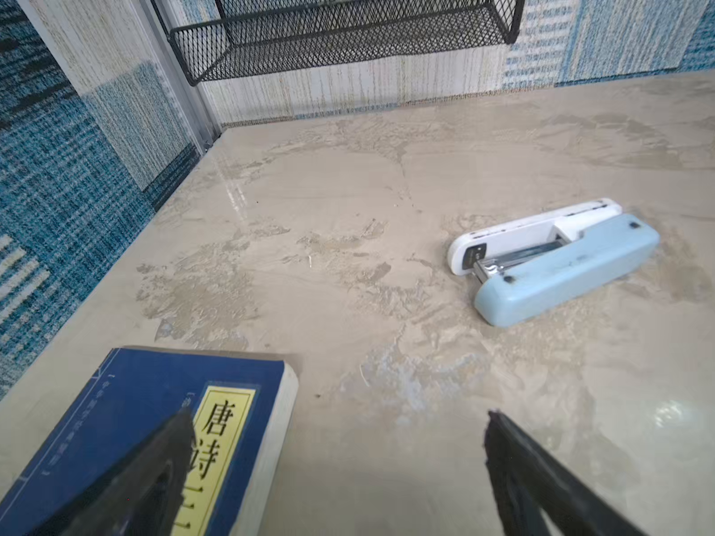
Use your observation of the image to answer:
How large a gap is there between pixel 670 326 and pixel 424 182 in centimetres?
18.0

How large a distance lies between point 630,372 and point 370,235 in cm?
16.4

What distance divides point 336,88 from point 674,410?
44.2 centimetres

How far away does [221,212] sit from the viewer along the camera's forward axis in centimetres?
28.8

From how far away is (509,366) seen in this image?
0.16 m

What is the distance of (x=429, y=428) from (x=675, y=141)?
31.5 cm

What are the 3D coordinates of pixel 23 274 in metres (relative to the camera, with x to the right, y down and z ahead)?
(-0.295, 0.006, 0.246)

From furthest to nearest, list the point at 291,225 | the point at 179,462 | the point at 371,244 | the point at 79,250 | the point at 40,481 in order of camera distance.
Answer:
the point at 79,250 > the point at 291,225 > the point at 371,244 > the point at 40,481 > the point at 179,462

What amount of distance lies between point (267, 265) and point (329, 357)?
0.09m

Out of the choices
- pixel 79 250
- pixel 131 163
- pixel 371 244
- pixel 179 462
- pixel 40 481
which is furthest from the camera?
pixel 131 163

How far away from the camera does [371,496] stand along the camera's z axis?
132 mm

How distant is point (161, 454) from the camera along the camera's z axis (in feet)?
0.27

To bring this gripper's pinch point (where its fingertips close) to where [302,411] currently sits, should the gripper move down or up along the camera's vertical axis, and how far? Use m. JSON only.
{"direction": "down", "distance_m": 0.022}

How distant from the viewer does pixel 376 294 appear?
20.1cm

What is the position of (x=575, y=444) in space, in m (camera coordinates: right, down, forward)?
(0.093, 0.070, 0.138)

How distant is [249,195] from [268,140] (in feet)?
0.40

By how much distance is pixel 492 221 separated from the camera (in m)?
0.23

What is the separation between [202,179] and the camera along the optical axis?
1.108ft

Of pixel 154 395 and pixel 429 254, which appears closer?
pixel 154 395

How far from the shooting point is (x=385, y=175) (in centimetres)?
29.5

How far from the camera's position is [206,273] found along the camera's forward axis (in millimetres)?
234

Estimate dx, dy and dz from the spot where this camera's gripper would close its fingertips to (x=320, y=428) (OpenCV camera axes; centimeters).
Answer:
(-1.2, 2.7, 5.6)

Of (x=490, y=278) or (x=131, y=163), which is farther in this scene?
(x=131, y=163)

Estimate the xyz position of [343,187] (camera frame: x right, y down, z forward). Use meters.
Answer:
(-0.015, -0.074, 0.291)

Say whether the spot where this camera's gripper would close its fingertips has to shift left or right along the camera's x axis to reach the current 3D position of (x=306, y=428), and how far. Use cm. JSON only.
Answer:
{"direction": "left", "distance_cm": 1.9}

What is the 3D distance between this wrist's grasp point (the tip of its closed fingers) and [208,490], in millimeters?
74
